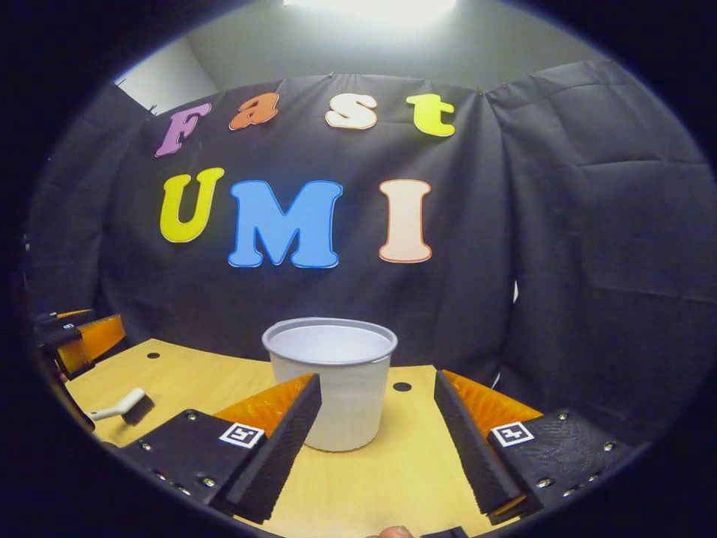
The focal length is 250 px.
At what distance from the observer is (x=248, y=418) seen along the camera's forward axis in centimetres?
7.8

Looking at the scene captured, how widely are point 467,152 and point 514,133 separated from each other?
253mm

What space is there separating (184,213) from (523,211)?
1.133 meters

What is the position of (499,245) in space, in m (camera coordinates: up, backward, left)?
(0.087, -0.650, -0.436)

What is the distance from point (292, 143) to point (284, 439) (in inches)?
31.38

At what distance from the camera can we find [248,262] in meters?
0.648

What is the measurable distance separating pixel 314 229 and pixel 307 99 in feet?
1.854

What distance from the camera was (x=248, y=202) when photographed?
640mm

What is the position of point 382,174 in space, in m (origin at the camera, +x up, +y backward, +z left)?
(0.316, -0.651, -0.067)

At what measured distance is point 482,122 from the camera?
65.8cm

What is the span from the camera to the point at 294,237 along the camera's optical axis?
651 millimetres

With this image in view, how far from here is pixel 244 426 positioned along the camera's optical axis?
0.221 ft

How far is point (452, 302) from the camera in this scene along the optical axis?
661 mm

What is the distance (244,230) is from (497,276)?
0.786 meters

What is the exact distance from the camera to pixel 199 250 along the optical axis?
0.651m

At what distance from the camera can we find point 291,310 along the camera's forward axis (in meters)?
0.668

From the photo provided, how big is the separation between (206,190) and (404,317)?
0.788 metres

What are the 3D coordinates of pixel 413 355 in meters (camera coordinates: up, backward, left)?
(-0.300, -0.674, -0.164)
